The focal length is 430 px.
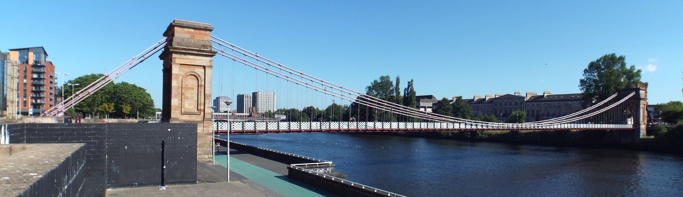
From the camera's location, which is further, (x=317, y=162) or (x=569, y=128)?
(x=569, y=128)

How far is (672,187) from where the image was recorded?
1213 inches

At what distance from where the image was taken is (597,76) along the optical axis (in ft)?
236

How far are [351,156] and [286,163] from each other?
1979cm

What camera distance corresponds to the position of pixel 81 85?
248ft

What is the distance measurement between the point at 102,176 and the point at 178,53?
1255 cm

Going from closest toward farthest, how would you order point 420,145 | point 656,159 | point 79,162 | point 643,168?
point 79,162 < point 643,168 < point 656,159 < point 420,145

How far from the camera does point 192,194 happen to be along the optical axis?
17250mm

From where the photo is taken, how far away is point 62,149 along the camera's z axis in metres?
8.07

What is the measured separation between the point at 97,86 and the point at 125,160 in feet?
50.5

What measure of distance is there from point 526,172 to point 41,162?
1507 inches

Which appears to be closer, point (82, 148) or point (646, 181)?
point (82, 148)

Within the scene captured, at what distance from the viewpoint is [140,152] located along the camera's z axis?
18.5 meters

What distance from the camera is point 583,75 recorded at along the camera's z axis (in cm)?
7344

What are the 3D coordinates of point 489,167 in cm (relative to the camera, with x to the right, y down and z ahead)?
(1381, 645, 4047)

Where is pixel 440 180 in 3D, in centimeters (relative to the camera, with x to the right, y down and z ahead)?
(735, 613, 3238)

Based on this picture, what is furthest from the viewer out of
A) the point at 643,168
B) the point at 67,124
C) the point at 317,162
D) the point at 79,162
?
the point at 643,168

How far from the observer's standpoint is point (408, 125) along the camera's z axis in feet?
140

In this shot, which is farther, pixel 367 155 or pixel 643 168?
pixel 367 155

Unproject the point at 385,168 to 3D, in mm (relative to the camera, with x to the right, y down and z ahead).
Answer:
(3959, 6260, 38906)

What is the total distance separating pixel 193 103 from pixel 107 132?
10.0m

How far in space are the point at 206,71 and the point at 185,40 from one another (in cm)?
229

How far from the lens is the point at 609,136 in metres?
66.9
